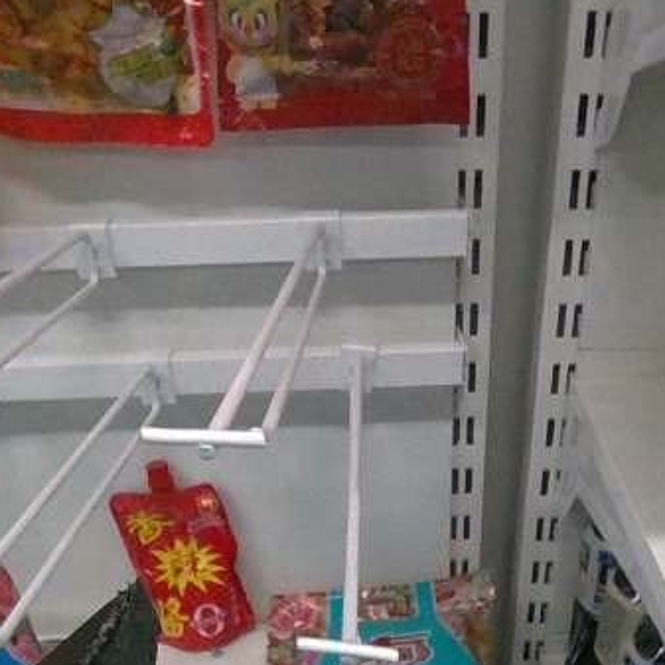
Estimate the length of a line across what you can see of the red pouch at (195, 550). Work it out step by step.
Actual size: about 8.7 cm
Endpoints: (139, 572), (233, 536)
Size in the image = sqrt((233 - 139)^2 + (572 - 536)^2) = 101 px
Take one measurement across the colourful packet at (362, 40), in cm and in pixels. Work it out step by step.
Actual size: about 14.4 cm
Endpoints: (218, 40), (466, 40)
Size in the image = 466 - 218 = 248 px
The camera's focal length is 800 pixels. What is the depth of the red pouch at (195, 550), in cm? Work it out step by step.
Depth = focal length * actual size / size in the image = 800 * 8.7 / 101 = 68.9 cm
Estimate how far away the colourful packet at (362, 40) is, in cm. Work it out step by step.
Depth = focal length * actual size / size in the image = 800 * 14.4 / 248 = 46.5 cm
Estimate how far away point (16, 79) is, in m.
0.461
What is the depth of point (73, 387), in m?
0.574
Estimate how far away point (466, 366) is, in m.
0.599
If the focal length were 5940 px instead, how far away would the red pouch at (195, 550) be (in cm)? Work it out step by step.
Depth = focal length * actual size / size in the image = 5940 * 8.7 / 101 = 511.7 cm
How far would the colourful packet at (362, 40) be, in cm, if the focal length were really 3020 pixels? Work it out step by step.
Depth = focal length * actual size / size in the image = 3020 * 14.4 / 248 = 175.4 cm
